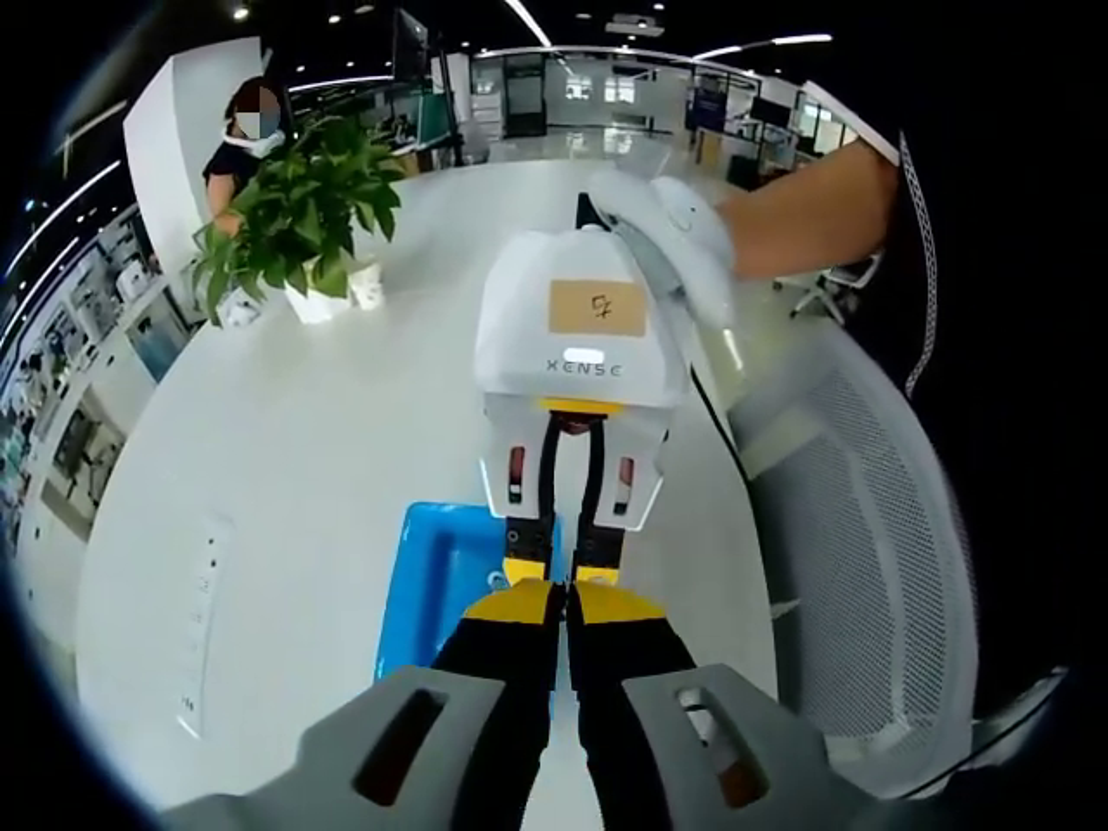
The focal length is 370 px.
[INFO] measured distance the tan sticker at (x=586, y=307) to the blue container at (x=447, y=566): 26.8 cm
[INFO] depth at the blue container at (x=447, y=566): 28.3 cm
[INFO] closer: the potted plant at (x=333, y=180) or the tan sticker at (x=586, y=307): the tan sticker
